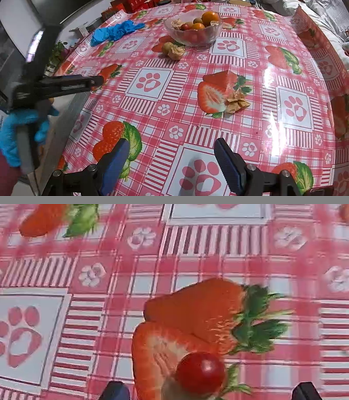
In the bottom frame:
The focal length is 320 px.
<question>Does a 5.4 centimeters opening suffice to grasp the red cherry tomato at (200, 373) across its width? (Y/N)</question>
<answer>Y</answer>
